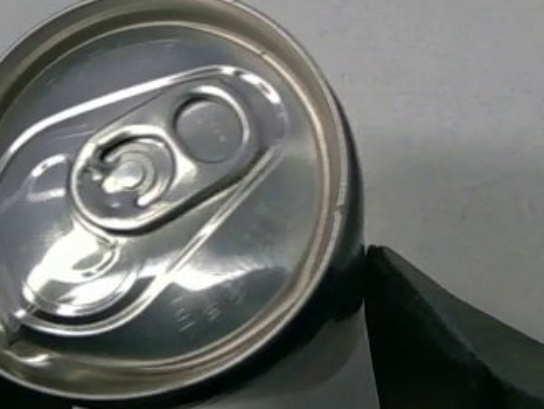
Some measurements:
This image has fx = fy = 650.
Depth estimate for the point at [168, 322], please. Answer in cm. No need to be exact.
8 cm
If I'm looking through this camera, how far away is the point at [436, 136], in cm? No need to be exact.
23 cm
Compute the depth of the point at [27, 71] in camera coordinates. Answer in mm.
95 mm
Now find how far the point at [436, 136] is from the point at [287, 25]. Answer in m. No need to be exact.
0.07 m
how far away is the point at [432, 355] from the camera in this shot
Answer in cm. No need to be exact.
10 cm
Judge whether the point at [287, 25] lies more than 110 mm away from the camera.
Yes
